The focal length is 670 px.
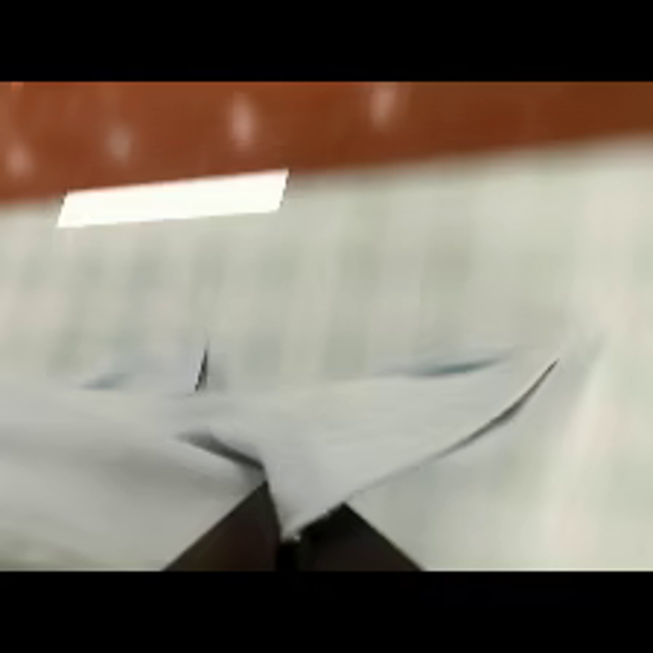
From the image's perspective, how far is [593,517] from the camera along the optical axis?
19.17 inches

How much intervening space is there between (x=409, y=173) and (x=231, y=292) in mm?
205

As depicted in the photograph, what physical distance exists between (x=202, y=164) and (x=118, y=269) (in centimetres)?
14.6

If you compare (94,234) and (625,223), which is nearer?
(625,223)

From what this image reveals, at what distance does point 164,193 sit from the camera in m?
0.736

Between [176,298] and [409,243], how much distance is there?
0.243 meters

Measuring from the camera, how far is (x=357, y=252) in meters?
0.620

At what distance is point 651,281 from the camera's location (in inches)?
20.43

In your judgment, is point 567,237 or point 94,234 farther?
point 94,234

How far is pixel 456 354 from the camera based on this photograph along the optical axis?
558mm

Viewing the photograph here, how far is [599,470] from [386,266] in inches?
9.62

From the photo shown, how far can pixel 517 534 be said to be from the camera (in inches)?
19.80

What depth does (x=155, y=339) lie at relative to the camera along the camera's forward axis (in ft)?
2.238

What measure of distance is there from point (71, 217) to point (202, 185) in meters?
0.181

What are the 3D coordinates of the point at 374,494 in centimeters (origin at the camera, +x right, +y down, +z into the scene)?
(7.5, 10.9, 55.3)

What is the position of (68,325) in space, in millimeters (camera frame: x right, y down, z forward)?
(-237, -42, 735)

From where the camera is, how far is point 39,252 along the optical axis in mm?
792

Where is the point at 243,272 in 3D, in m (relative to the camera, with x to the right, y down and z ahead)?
(-0.040, -0.090, 0.663)

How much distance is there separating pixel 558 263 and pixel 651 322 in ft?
0.277

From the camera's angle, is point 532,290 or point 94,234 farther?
point 94,234

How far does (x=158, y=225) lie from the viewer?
28.55 inches
